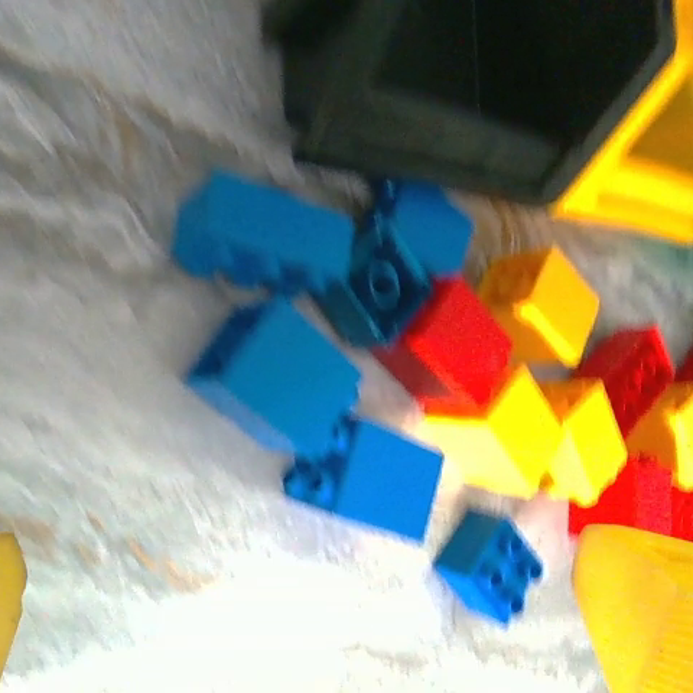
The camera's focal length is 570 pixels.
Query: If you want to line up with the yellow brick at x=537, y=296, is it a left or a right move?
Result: Right for the yellow brick at x=537, y=296.
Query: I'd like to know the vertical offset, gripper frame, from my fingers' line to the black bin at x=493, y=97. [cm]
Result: A correction of 6.4 cm up.
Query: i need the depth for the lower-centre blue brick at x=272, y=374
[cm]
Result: The camera is 16.2 cm from the lower-centre blue brick at x=272, y=374.
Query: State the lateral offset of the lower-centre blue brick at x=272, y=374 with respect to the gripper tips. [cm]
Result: 0.6 cm left.
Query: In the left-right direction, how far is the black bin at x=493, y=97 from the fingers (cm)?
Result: It's 8.6 cm right.
